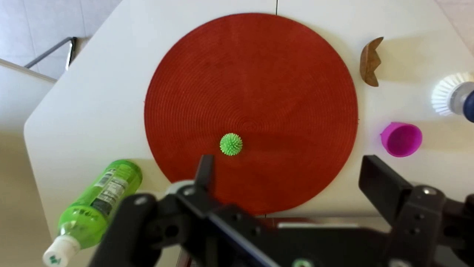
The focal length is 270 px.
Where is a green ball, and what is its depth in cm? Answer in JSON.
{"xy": [232, 144], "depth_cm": 45.4}
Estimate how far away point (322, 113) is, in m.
0.470
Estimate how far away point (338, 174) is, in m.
0.511
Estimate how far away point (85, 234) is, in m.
0.360
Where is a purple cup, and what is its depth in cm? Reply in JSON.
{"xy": [401, 139], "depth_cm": 46.5}
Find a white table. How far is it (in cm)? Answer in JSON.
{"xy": [84, 122], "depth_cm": 49.1}
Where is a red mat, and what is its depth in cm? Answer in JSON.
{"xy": [259, 73], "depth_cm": 45.0}
